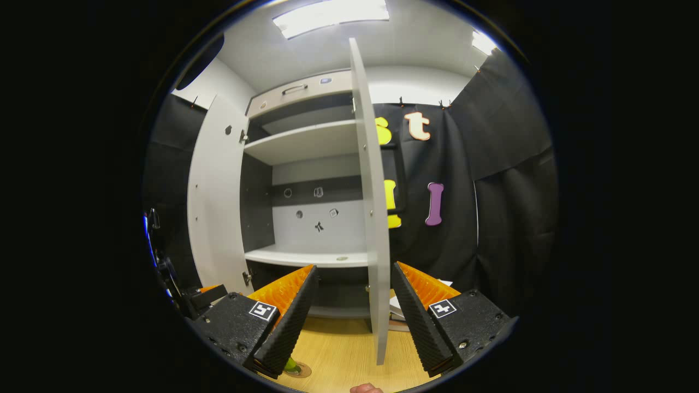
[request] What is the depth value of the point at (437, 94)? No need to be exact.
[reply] The camera is 1146mm from the point at (437, 94).
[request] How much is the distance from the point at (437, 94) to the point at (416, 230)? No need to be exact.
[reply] 1400mm or so.
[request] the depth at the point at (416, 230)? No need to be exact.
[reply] Looks like 893mm.
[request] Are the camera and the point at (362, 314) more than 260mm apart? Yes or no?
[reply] Yes.
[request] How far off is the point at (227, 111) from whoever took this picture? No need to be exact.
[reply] Depth: 425mm.
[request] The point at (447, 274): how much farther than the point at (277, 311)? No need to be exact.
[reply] By about 825mm.
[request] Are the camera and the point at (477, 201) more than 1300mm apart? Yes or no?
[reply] No.
